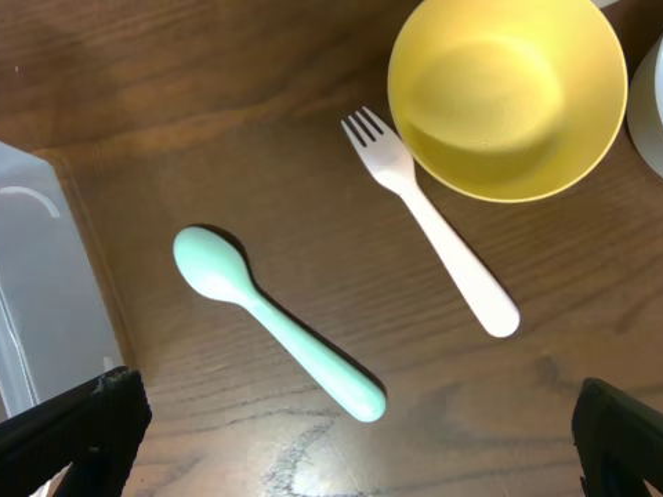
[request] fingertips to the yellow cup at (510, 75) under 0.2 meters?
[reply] No
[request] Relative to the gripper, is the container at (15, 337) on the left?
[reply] Yes
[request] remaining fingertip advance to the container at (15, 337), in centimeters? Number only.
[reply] 7.2
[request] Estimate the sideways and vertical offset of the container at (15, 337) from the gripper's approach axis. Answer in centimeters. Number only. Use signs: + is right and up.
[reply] -13.4, -3.5
